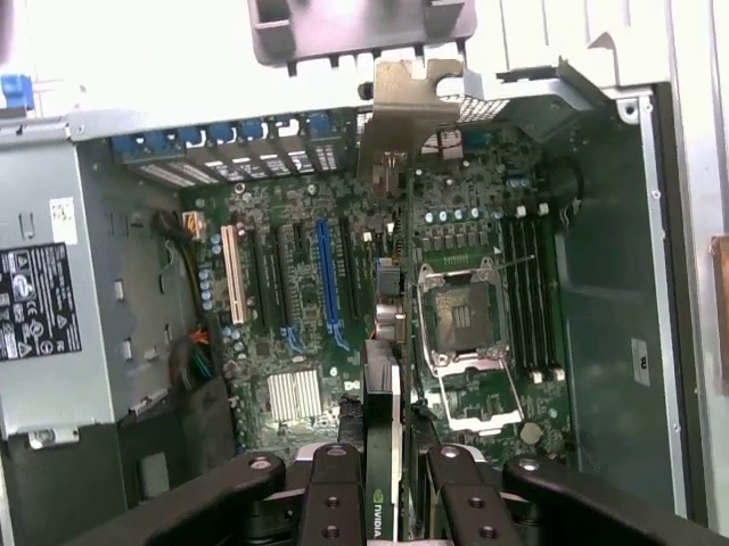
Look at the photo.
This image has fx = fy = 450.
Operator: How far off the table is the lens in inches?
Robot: 15.5 inches
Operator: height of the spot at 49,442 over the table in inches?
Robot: 4.9 inches
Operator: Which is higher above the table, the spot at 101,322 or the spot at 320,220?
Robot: The spot at 101,322
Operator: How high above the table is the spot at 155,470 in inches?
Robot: 4.1 inches
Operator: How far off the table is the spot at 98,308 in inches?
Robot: 5.2 inches
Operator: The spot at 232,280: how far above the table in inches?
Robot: 0.0 inches
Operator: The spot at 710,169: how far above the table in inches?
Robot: 6.1 inches
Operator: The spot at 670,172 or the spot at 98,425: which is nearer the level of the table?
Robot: The spot at 98,425
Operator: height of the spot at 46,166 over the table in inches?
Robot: 5.7 inches
